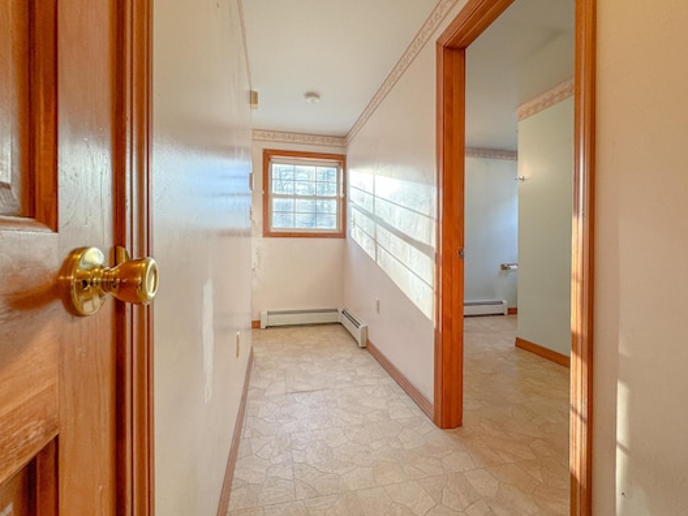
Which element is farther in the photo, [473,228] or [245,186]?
[473,228]

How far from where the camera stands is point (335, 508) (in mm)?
1350

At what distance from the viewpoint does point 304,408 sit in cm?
213

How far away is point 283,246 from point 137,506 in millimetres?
3629

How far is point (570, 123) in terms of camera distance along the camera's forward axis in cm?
265

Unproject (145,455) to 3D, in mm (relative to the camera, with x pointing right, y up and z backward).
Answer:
(-292, -291, -520)

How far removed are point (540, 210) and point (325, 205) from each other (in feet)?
7.85

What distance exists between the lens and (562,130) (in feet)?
9.02

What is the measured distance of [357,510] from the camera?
52.8 inches

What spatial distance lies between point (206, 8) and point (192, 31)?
0.79 ft

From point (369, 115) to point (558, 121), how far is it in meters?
1.66

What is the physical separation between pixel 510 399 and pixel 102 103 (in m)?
2.56

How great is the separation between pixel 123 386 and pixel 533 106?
3644mm

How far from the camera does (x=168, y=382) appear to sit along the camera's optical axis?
688 mm

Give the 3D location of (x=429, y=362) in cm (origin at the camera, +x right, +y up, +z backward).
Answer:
(51, -62, -199)

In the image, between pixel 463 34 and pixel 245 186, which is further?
pixel 245 186

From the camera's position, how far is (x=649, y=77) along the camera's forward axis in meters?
0.80

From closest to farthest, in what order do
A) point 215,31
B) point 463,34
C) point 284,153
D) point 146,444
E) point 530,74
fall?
1. point 146,444
2. point 215,31
3. point 463,34
4. point 530,74
5. point 284,153

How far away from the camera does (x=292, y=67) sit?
258 centimetres

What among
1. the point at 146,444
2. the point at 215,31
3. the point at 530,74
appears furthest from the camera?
the point at 530,74

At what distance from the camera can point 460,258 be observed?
188cm

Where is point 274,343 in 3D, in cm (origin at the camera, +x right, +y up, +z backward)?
(-69, -85, -342)
